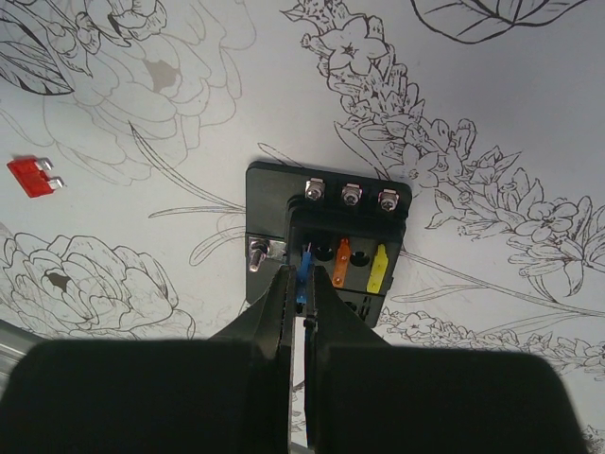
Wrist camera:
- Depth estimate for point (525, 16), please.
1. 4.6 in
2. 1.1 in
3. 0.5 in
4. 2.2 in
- 1. 4.6 in
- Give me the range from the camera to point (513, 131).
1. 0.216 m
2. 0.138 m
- 2. 0.138 m
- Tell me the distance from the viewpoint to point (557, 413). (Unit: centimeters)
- 3.1 cm
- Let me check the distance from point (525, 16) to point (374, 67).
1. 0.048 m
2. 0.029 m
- 1. 0.048 m
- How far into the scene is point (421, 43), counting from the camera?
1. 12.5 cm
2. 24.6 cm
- 1. 12.5 cm
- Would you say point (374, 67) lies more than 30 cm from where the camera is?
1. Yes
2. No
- 2. No
